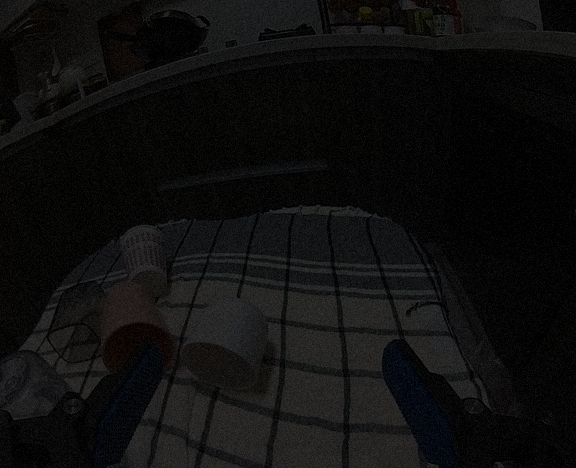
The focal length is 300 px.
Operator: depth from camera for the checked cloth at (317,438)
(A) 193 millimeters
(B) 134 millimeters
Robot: (A) 193 millimeters
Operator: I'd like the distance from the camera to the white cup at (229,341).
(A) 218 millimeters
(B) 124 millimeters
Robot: (A) 218 millimeters
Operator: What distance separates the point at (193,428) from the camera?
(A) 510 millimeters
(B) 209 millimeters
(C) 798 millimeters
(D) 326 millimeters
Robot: (B) 209 millimeters
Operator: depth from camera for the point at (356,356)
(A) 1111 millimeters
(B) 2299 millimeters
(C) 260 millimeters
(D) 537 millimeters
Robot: (C) 260 millimeters
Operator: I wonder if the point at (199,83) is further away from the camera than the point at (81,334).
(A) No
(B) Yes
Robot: (B) Yes
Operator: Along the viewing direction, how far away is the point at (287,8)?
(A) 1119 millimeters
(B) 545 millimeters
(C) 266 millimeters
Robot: (A) 1119 millimeters
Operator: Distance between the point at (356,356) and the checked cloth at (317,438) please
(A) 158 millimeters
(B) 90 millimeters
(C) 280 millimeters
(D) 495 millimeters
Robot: (B) 90 millimeters
